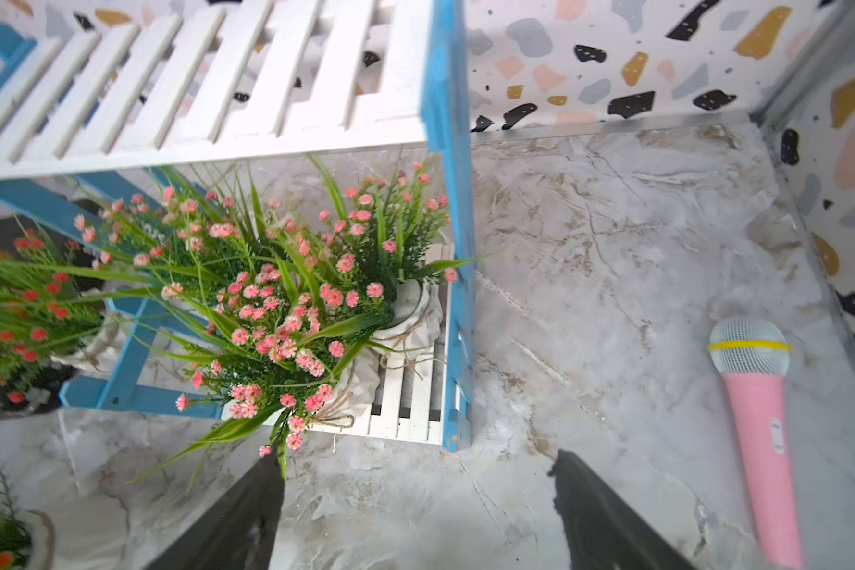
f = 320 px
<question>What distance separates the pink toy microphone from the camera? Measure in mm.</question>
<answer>273 mm</answer>
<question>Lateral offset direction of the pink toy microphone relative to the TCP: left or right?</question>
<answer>right</answer>
